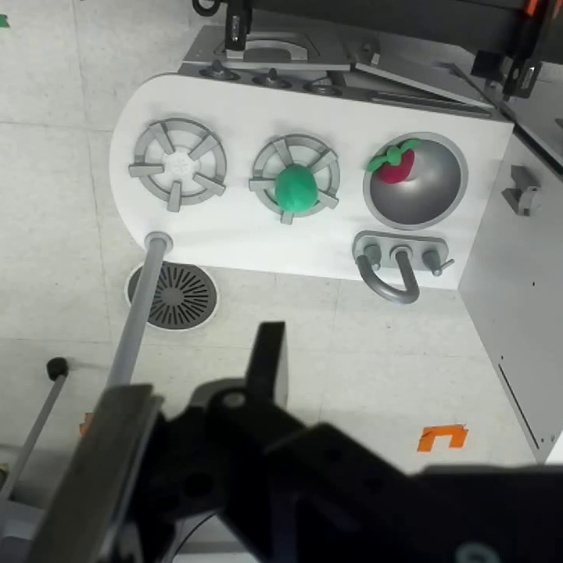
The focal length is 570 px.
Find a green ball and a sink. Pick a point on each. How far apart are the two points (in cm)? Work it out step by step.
Green ball: at (295, 188), depth ≈ 82.0 cm
Sink: at (433, 188), depth ≈ 91.0 cm
Gap across the image ≈ 21.3 cm
Depth gap = 91.0 − 82.0 = 9.0 cm
Total distance = √(gap across the image² + depth gap²) = √(21.3² + 9.0²) = 23.1 cm
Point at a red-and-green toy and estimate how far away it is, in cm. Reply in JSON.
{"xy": [394, 169], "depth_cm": 87.9}
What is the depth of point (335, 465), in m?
0.089
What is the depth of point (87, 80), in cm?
122.1
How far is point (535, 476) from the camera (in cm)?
9.6
